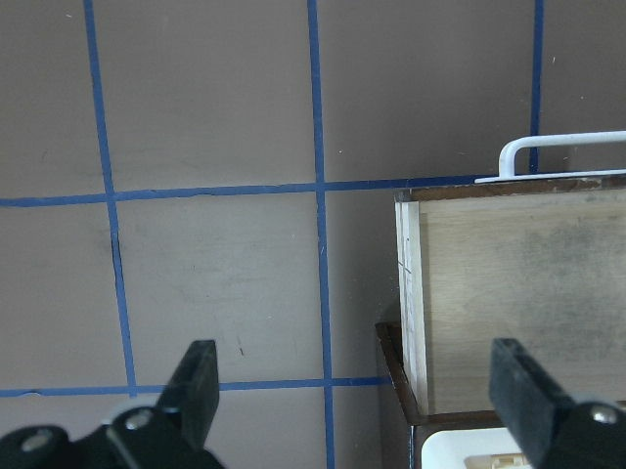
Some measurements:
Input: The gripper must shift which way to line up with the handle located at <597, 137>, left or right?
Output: Right.
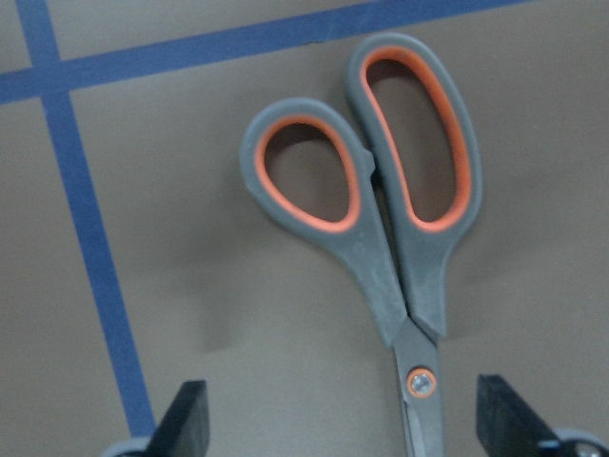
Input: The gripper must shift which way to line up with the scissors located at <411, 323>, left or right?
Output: Right.
